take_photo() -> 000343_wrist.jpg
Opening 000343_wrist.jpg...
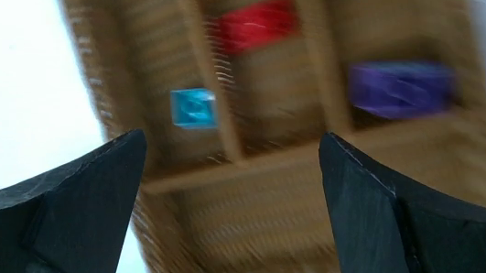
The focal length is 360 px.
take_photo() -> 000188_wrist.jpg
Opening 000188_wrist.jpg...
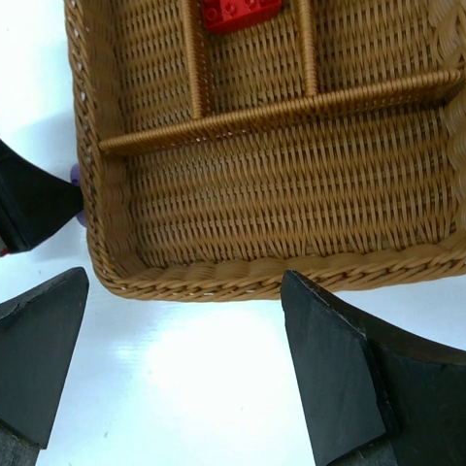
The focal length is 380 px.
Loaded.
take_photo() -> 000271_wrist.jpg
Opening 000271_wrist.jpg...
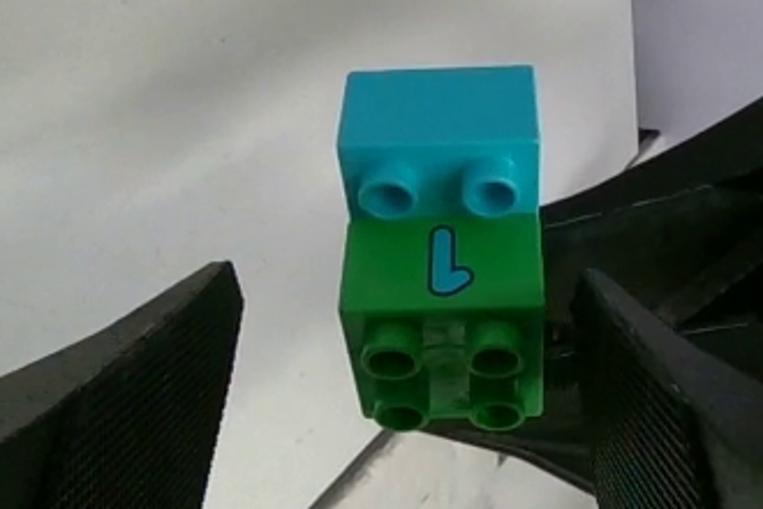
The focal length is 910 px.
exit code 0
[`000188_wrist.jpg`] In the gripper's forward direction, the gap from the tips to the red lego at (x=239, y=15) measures 0.250 metres.
